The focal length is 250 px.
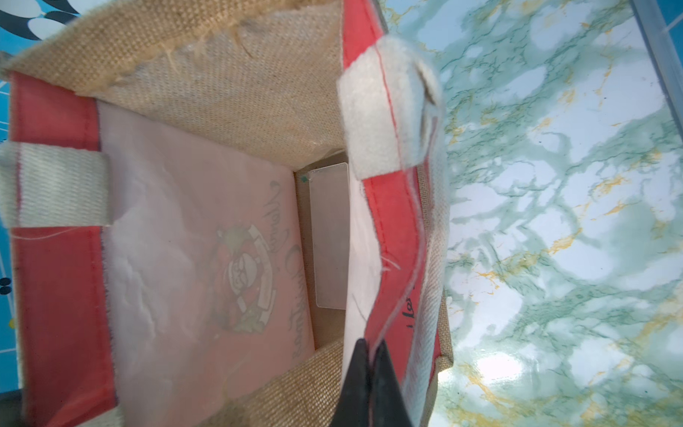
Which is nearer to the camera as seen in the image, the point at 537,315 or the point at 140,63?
the point at 140,63

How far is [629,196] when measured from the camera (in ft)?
0.731

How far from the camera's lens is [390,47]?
0.075 m

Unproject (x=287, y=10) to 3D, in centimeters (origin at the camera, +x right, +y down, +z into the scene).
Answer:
(-2.1, -7.6, 10.1)

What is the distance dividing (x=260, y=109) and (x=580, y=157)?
1.002ft

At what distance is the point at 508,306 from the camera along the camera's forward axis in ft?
0.827

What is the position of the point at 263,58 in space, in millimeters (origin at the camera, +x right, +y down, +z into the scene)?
(-38, -72, 126)

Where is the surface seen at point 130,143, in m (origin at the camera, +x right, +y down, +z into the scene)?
(-0.125, -0.039, 0.157)

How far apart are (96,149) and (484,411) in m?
0.381

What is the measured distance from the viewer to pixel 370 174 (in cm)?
8.3

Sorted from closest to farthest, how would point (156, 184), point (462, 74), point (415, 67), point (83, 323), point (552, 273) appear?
point (415, 67)
point (83, 323)
point (156, 184)
point (552, 273)
point (462, 74)

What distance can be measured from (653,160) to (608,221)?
68 millimetres

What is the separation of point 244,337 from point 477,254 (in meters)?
0.249

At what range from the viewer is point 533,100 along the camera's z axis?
254 mm

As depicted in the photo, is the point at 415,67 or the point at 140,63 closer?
the point at 415,67

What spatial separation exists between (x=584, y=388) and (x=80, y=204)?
415 mm

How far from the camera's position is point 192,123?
179mm

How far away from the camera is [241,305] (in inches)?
9.52

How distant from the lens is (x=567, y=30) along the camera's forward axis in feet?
0.809

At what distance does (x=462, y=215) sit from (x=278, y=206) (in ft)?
0.686

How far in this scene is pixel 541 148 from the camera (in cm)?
24.9

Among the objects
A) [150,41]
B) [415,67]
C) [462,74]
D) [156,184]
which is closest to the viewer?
[415,67]

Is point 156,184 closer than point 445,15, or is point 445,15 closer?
point 156,184
